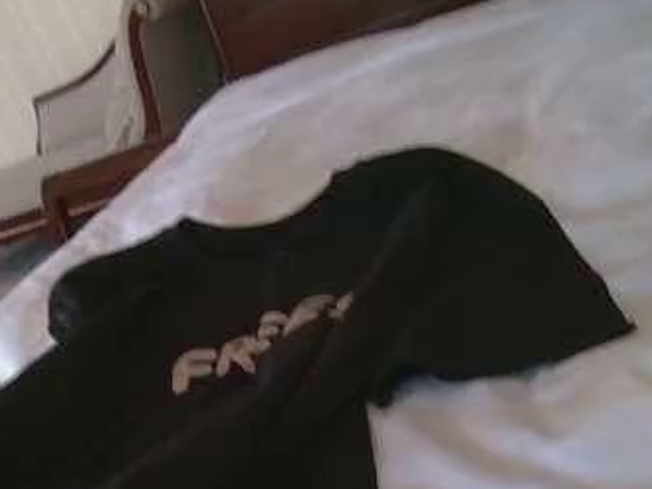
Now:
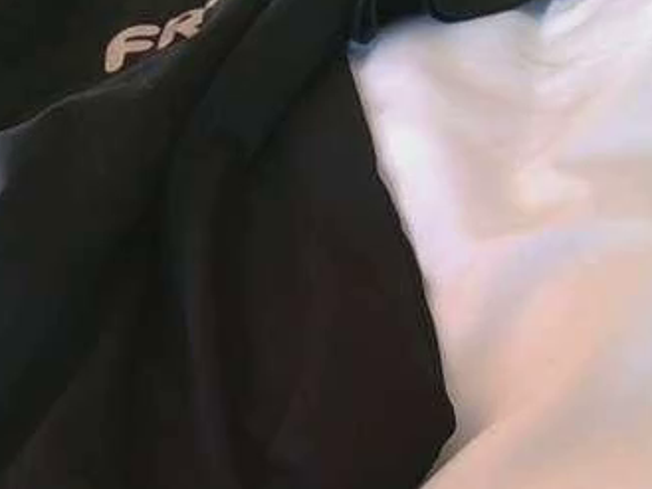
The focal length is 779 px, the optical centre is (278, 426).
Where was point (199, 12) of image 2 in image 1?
[250, 342]
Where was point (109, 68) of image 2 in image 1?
[176, 389]
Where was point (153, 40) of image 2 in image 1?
[212, 365]
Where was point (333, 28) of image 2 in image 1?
[364, 386]
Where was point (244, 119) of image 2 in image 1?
[294, 467]
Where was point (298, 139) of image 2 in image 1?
[338, 488]
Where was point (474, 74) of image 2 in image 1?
[479, 438]
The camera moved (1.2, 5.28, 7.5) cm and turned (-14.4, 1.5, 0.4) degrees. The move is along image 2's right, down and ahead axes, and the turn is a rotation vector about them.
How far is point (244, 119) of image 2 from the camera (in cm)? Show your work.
In image 1: (294, 467)
Lens distortion: small
Without the rotation = (294, 467) rotated by (14.4, -1.5, -0.4) degrees = (273, 269)
Parallax in y = 269 - 119 = 150 px
Pixels from centre = 269 - 426 = -157 px
Depth = (focal length * move down - pixels from centre * move ahead) / parallax = (779 * 5.28 - (-157) * 7.5) / 150 = (4113.12 - (-1177.5)) / 150 = 5290.62 / 150 = 35.3 cm
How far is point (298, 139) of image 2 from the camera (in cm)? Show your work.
In image 1: (338, 488)
Lens distortion: small
Without the rotation = (338, 488) rotated by (14.4, -1.5, -0.4) degrees = (318, 290)
Parallax in y = 290 - 139 = 151 px
Pixels from centre = 290 - 426 = -136 px
Depth = (focal length * move down - pixels from centre * move ahead) / parallax = (779 * 5.28 - (-136) * 7.5) / 151 = (4113.12 - (-1020)) / 151 = 5133.12 / 151 = 34.0 cm
